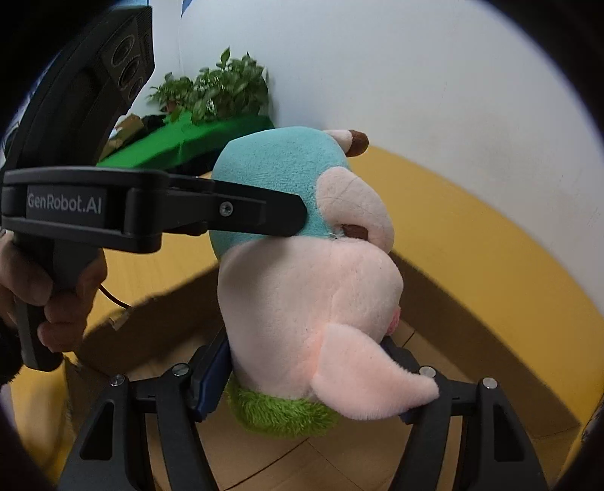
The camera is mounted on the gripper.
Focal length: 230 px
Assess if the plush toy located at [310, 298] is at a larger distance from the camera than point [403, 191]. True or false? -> false
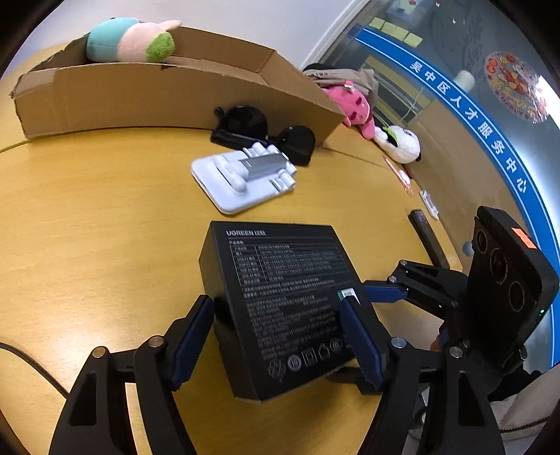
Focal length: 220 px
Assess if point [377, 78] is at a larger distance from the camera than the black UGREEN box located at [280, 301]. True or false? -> true
